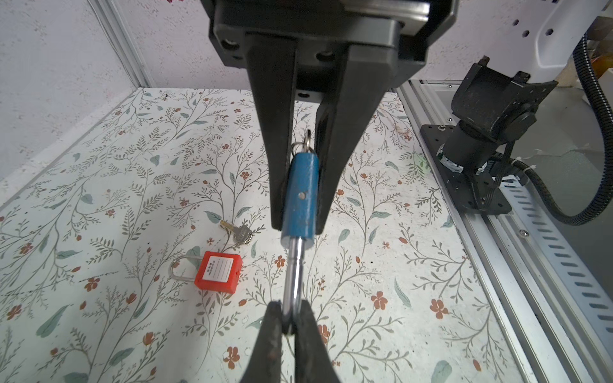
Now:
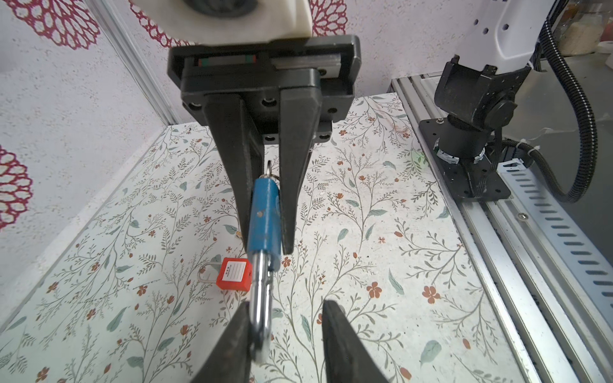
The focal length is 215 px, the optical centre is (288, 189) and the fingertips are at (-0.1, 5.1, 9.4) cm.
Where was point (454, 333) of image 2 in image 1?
[464, 353]
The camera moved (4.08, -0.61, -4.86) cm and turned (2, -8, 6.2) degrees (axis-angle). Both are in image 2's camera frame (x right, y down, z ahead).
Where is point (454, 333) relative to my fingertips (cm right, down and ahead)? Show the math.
Match in image 1: (464, 353)
Lens distortion: small
Corrected for the turn = (464, 353) rotated by (-2, 8, -6.2) degrees = (549, 366)
Shift in x = 549 - 454 = 95 px
Pixels from centre = 549 - 288 = 261 px
Depth = (focal length * move right - pixels from centre * move ahead) / shift = (215 * 4.08 - 261 * (-4.86)) / 95 = (877.2 - (-1268.46)) / 95 = 2145.66 / 95 = 22.6 cm
Right of the camera ~ 17.7 cm
Down from the camera ~ 14.2 cm
Offset = (right, down, depth) - fingertips = (17.7, 14.2, 22.6) - (-0.1, 5.1, 9.4) = (17.8, 9.1, 13.2) cm
Is that point where the fingertips would close? no
